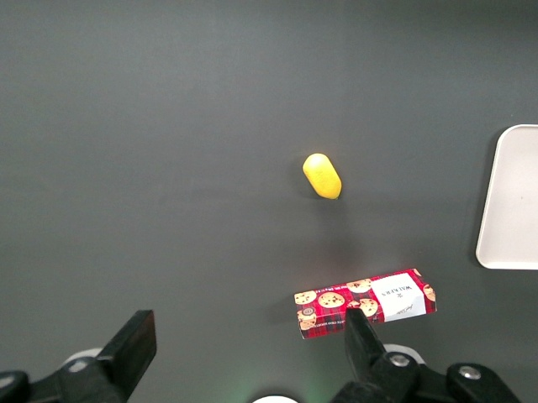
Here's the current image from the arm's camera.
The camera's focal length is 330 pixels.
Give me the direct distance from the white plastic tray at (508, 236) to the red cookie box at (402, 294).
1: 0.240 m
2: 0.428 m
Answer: 1
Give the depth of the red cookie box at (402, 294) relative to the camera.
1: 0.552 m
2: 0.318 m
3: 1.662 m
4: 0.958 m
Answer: 1
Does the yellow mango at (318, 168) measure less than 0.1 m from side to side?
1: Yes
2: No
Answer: 1
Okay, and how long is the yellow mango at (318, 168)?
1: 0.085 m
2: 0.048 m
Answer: 1
